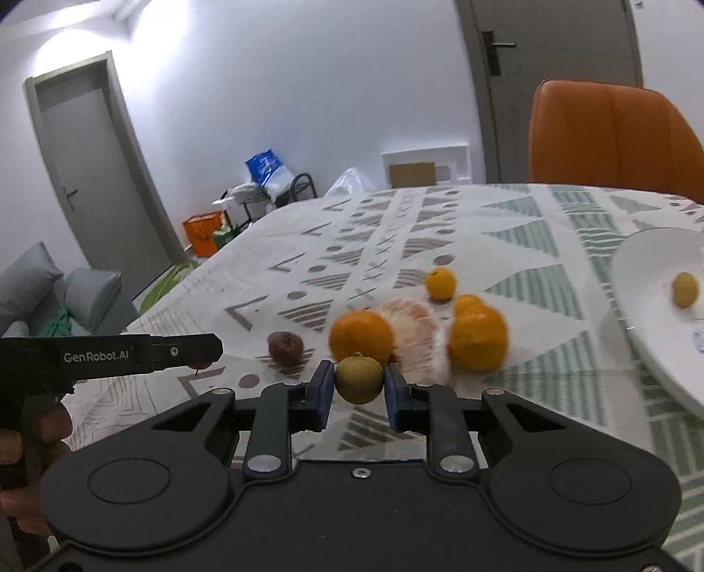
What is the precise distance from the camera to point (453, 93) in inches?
52.47

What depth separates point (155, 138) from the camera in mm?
2093

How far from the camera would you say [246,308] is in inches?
11.72

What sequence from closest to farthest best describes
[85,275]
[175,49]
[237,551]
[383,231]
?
[237,551] → [383,231] → [85,275] → [175,49]

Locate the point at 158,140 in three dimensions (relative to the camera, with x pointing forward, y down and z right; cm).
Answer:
(209.7, -122.6, -166.2)

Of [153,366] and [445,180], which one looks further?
[445,180]

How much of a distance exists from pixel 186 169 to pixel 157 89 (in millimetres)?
737

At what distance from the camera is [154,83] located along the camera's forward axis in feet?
5.823

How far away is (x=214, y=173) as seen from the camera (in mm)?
2119

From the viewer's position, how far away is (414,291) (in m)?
0.263

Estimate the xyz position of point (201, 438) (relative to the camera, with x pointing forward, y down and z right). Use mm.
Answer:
(62, 33, -36)

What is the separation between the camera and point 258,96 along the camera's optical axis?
1.666 metres

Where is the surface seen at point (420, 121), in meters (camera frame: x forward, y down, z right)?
(1.483, -0.851, 0.296)

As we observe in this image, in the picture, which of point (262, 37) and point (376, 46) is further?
point (262, 37)

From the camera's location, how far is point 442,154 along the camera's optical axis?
1.521m

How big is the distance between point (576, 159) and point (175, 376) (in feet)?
2.371

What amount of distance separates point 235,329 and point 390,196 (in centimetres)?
30.4

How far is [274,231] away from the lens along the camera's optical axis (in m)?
0.469

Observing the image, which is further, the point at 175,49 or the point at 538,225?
the point at 175,49

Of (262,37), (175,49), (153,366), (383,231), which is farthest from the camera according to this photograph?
(175,49)

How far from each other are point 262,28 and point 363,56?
0.658 m

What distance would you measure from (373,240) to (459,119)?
1.389 metres

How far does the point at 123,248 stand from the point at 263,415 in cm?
271.1
